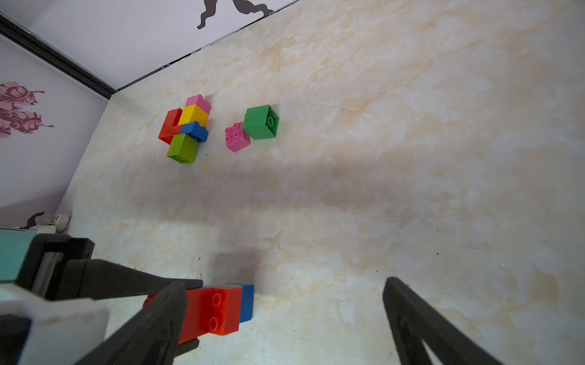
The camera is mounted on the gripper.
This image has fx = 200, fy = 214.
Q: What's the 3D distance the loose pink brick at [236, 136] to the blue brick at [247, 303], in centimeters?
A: 21cm
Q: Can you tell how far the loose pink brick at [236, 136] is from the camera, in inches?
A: 12in
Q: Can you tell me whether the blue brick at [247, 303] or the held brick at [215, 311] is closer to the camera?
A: The held brick
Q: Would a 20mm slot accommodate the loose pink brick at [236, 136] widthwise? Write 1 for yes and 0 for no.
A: 0
